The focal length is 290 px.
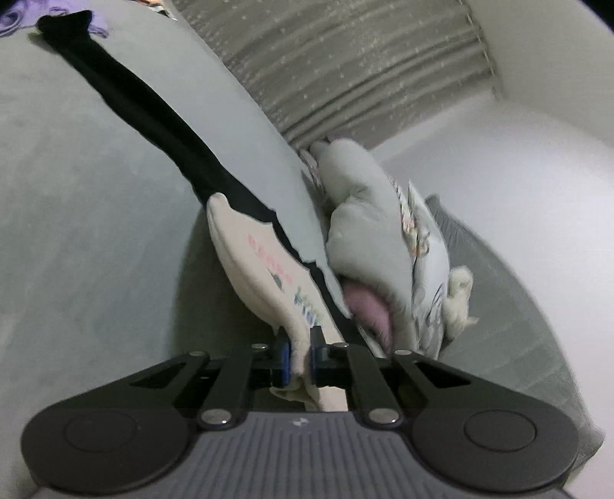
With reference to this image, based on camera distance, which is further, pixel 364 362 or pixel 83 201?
pixel 83 201

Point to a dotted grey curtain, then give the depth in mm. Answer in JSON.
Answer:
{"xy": [345, 69], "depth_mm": 1915}

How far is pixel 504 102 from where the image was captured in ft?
6.616

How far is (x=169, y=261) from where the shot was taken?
0.236 meters

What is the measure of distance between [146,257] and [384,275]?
616mm

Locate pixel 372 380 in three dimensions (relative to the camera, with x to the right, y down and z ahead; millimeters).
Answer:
(21, 34, 76)

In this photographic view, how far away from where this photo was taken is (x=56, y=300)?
122 millimetres

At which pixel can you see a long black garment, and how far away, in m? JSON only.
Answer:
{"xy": [154, 111], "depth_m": 0.301}

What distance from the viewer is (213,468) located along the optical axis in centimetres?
4.3

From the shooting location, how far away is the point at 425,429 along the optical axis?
0.169 ft

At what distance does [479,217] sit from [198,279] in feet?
5.803

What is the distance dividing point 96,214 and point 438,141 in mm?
2747

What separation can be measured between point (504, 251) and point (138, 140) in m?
1.641

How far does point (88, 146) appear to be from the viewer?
7.45 inches

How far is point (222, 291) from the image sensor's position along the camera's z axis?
0.282 metres

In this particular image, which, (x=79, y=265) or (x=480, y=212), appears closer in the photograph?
(x=79, y=265)

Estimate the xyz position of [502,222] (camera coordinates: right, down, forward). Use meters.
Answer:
(1.208, -0.256, 1.378)

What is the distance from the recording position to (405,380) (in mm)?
78

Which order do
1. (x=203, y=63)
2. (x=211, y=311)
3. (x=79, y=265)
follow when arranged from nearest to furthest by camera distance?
(x=79, y=265) → (x=211, y=311) → (x=203, y=63)
